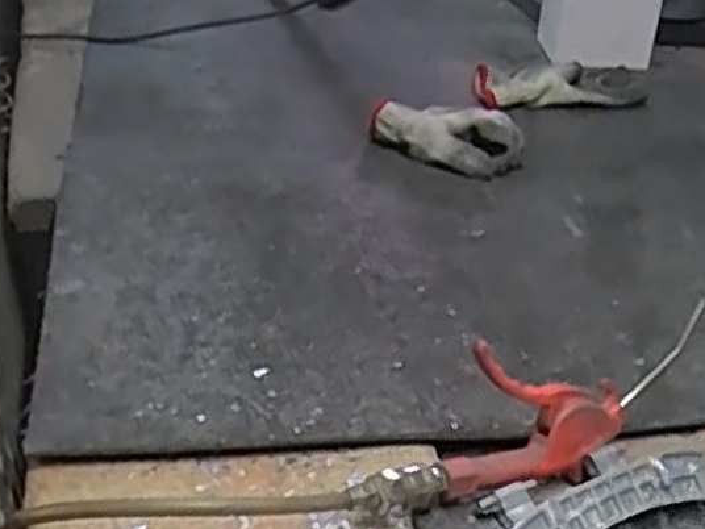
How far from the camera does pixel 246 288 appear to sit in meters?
0.718

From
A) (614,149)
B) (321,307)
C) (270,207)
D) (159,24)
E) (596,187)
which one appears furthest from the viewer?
(159,24)

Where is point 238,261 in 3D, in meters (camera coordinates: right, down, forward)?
(-0.086, -0.002, 0.751)

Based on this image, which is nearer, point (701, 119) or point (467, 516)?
point (467, 516)

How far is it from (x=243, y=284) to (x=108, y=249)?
0.364 feet

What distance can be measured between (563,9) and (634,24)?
0.093 metres

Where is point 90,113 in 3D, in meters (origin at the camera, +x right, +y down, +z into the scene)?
(-0.283, -0.163, 1.069)

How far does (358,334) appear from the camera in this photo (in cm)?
66.8

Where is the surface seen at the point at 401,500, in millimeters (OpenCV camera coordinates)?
(25, 122, 509)

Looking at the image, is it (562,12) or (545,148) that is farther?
(562,12)

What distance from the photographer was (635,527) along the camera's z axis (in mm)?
536

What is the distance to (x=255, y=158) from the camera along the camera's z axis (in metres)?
0.927

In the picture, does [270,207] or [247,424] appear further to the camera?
[270,207]

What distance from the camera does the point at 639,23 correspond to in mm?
1226

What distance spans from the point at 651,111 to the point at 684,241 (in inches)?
12.82

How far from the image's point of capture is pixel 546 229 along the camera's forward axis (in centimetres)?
84.5

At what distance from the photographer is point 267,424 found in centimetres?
58.2

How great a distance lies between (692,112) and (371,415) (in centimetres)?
70.0

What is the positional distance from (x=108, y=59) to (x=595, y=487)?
91.8cm

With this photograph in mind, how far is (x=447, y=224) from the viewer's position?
2.789ft

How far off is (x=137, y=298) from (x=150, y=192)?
0.525 ft

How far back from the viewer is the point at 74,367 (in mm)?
613

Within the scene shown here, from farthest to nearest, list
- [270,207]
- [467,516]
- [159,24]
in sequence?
[159,24]
[270,207]
[467,516]
